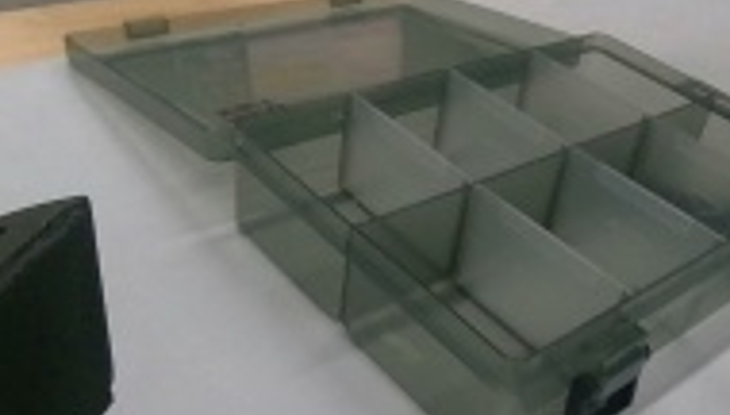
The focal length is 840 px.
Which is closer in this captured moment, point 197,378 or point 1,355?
point 1,355

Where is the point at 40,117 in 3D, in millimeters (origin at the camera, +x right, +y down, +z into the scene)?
(-129, -36, 343)

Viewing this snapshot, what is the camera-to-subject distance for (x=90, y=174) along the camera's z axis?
1.029 feet

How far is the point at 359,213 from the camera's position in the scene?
0.309 meters

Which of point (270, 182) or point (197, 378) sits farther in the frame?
point (270, 182)

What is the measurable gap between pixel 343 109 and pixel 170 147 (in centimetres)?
7.7

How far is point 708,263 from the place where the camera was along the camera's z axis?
0.796ft

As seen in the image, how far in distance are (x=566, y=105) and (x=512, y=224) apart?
0.370 feet

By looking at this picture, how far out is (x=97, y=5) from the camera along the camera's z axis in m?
0.486

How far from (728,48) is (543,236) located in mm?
325

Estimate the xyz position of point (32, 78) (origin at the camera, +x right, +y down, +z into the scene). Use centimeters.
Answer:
(-14.1, -5.5, 36.7)

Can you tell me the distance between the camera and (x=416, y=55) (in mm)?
425

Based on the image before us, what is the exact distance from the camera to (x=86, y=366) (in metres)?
0.088

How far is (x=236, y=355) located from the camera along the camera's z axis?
0.247 meters

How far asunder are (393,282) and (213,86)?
0.179 m

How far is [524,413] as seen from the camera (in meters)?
0.216

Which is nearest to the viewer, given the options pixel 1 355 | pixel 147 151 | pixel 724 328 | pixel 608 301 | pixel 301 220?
pixel 1 355

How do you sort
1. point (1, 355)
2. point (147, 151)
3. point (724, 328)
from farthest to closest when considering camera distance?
point (147, 151) → point (724, 328) → point (1, 355)

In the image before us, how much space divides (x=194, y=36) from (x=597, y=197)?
217 mm

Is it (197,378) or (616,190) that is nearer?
(197,378)

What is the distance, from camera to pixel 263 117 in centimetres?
27.6

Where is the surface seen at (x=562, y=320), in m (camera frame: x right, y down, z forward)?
(0.059, 0.034, 0.244)

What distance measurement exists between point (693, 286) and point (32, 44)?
34.9cm
